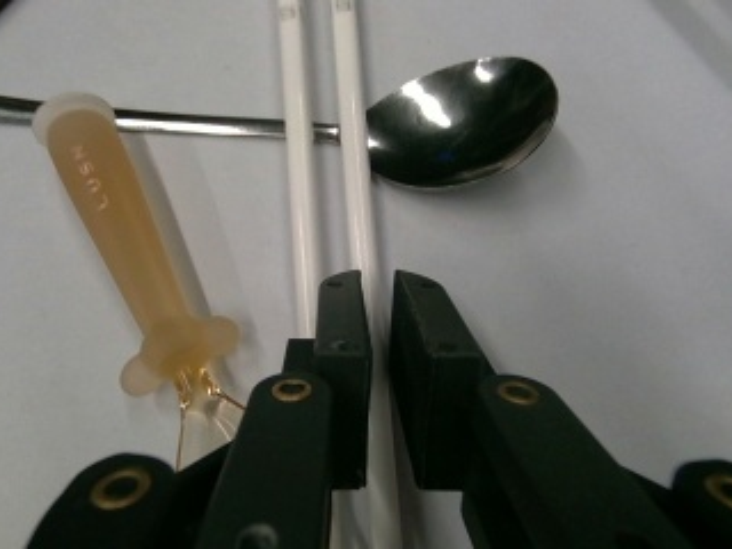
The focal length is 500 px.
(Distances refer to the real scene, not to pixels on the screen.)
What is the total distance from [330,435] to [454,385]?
21 mm

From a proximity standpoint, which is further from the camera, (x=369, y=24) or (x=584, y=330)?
(x=369, y=24)

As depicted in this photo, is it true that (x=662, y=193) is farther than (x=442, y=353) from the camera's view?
Yes

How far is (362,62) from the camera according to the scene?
0.477 ft

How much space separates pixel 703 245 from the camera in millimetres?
121

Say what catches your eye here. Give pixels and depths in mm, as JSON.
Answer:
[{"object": "small amber plastic-handled utensil", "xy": [122, 229], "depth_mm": 111}, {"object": "steel spoon", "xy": [460, 108], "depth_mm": 118}]

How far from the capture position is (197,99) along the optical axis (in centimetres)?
14.2

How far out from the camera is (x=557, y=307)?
11.7 centimetres

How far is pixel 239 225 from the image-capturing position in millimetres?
127

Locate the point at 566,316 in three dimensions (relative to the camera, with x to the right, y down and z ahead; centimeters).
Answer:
(4.5, 1.0, 11.6)

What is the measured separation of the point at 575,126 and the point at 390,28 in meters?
0.06

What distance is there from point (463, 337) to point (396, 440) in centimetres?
2.6

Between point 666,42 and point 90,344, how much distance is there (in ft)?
0.57

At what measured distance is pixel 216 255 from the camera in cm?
12.3

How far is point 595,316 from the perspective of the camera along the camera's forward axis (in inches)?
4.56

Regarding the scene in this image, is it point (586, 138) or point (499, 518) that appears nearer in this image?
point (499, 518)

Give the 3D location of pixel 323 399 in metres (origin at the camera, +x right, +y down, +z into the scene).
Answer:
(-0.006, 0.016, 0.065)

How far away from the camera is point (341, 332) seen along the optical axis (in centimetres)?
7.8
